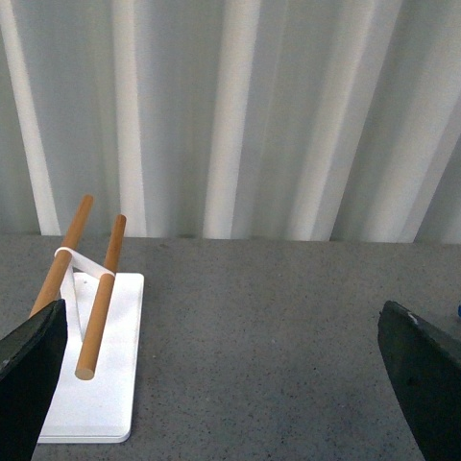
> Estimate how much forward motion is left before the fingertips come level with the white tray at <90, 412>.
16.8 centimetres
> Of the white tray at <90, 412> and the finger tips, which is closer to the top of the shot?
the finger tips
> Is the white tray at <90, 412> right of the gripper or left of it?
left
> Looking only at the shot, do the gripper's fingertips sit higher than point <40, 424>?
yes
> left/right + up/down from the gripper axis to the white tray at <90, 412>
10.2 centimetres left; 27.7 centimetres down
